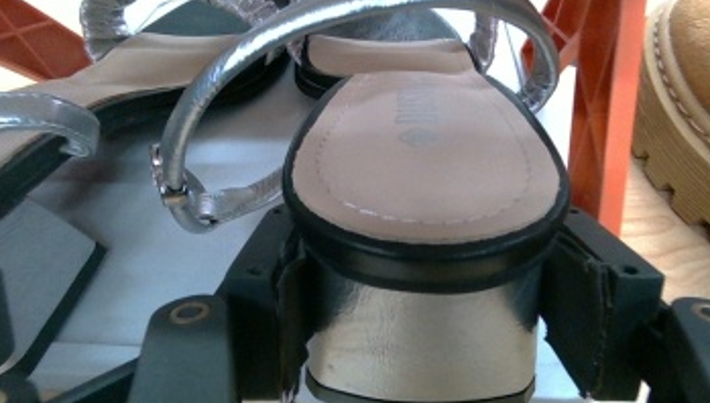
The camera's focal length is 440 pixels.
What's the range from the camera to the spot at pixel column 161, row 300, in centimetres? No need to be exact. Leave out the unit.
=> 15
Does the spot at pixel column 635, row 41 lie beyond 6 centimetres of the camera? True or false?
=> True.
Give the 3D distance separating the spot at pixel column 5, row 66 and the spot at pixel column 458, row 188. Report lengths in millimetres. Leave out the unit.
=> 219
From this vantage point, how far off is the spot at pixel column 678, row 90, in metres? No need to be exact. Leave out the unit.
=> 0.16
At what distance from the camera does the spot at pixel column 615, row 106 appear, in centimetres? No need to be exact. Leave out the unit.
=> 12
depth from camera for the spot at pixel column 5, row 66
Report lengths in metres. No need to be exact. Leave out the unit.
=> 0.20
